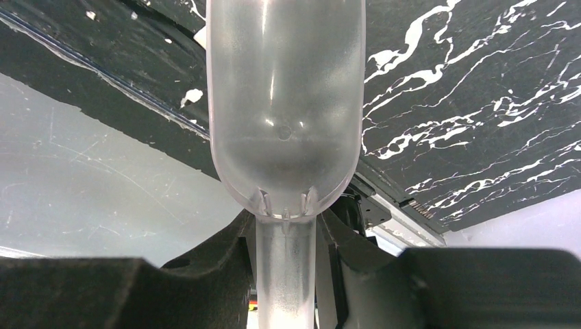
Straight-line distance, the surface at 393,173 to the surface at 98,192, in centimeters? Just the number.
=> 37.2
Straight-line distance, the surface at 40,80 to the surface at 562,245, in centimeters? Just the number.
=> 66.3
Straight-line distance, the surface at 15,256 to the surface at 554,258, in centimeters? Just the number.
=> 70.8
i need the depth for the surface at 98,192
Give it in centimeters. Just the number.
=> 37.2
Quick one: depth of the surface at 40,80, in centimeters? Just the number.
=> 24.5
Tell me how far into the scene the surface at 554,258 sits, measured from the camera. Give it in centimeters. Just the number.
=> 3.3
